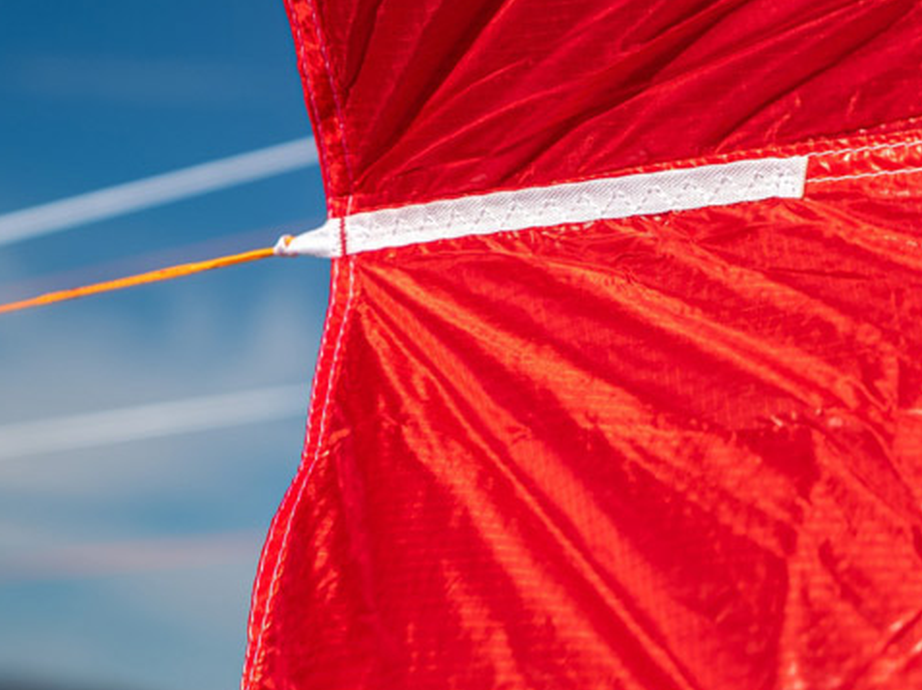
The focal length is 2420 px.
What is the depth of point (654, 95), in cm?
65.8
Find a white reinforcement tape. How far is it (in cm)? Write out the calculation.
Pixel: (553, 207)
Edge pixels: (279, 248), (803, 171)
Size in pixels = sqrt((803 - 279)^2 + (248 - 171)^2) = 530 px
Actual size ≈ 14.5 cm
Depth = focal length * actual size / size in pixels = 2420 * 14.5 / 530 = 66.2 cm
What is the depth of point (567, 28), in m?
0.660
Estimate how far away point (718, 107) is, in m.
0.656
